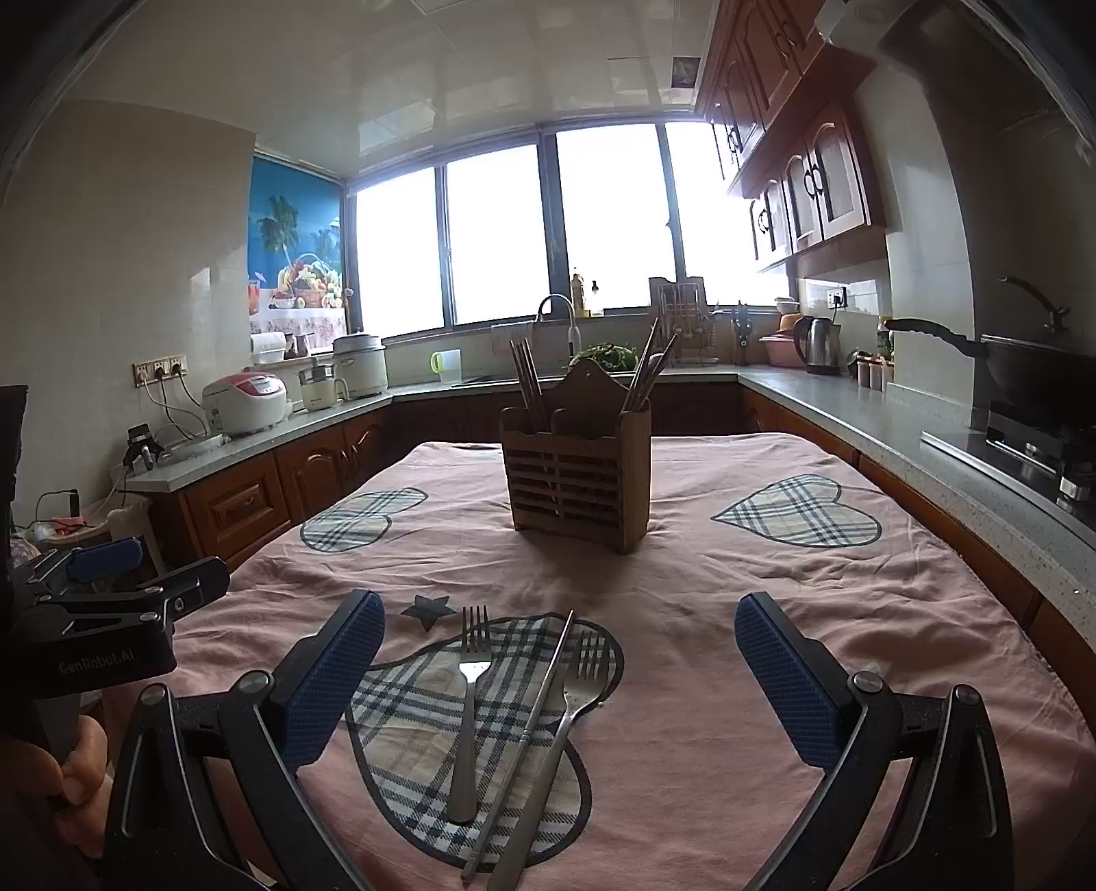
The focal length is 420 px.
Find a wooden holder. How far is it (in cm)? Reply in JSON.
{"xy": [580, 480], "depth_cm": 41.7}
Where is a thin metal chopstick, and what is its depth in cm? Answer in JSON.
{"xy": [542, 694], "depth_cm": 24.1}
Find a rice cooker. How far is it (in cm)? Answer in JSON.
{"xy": [359, 354], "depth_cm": 175.9}
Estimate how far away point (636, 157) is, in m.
1.887
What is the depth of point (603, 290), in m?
2.156
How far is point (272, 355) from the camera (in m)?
1.616
